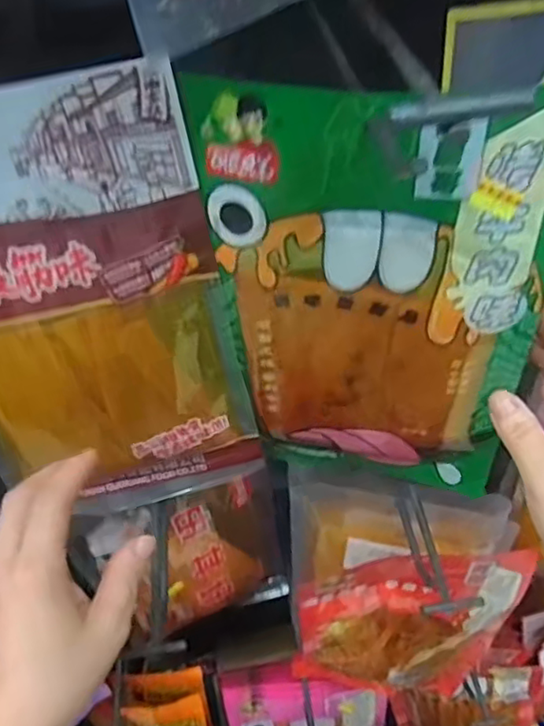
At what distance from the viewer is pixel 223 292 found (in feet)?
1.16

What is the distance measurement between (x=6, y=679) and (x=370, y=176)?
0.28m

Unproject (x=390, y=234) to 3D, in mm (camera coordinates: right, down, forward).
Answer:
(56, -59, 306)

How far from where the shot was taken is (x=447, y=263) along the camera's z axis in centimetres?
31.1

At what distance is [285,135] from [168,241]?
3.26 inches

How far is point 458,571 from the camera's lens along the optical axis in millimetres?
456

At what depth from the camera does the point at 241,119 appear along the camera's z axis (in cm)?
28.8

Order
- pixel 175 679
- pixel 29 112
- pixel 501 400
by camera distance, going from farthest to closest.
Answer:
pixel 175 679
pixel 501 400
pixel 29 112

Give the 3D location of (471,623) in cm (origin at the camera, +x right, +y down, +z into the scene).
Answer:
(16.2, 21.0, 48.3)

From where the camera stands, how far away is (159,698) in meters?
0.68

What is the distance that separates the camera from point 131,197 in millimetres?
317

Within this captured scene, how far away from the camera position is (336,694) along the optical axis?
2.107 ft

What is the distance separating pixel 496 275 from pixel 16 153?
8.98 inches

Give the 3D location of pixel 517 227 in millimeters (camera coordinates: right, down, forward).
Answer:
(111, -60, 293)

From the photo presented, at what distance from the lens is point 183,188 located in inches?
12.45

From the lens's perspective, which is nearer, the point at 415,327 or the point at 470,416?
the point at 415,327

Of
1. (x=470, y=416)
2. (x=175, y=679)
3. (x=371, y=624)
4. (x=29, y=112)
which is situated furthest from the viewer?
(x=175, y=679)

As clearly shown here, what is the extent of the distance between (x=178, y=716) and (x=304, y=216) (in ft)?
1.86

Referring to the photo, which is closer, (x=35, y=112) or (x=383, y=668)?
(x=35, y=112)

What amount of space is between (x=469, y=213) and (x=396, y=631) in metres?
0.36

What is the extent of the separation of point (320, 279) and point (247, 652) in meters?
0.90

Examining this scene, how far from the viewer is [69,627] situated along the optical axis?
0.28 m

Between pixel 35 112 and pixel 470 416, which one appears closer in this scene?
pixel 35 112
